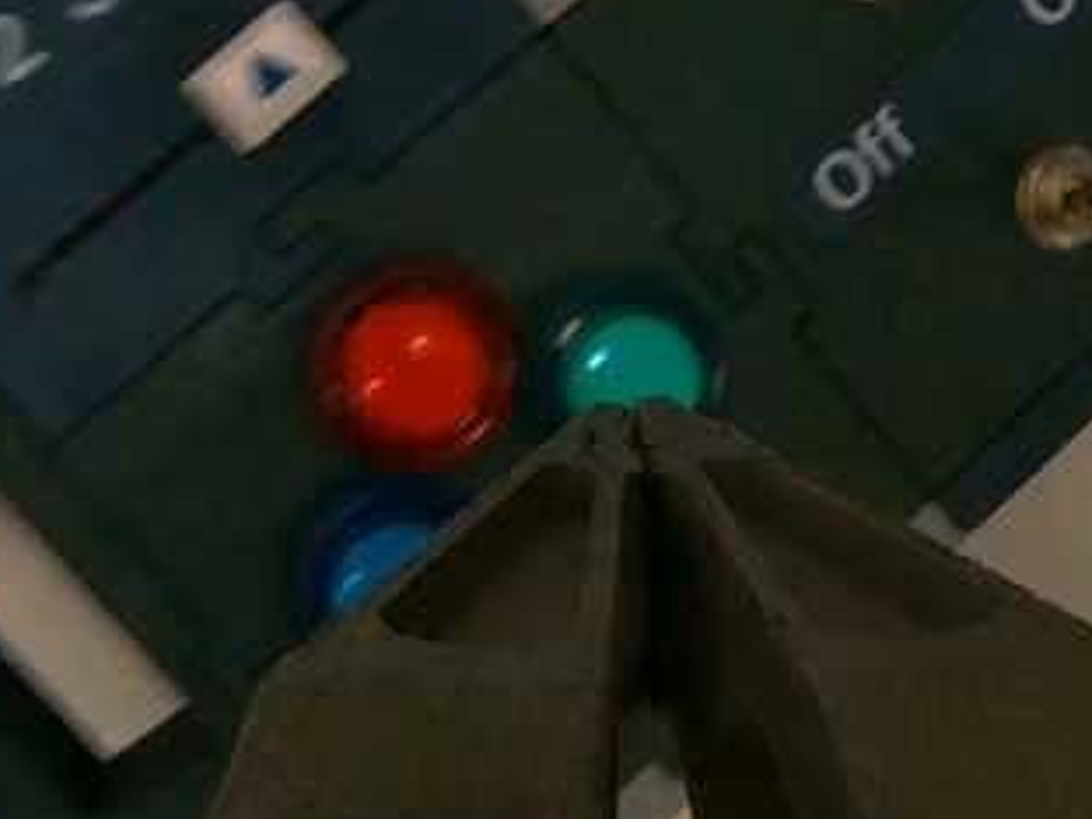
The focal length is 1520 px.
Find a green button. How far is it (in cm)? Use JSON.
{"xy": [628, 351], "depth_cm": 23.2}
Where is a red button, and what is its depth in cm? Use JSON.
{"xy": [421, 365], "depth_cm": 22.6}
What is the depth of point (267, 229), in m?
0.23
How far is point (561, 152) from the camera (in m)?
0.24
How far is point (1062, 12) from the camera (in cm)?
25.4
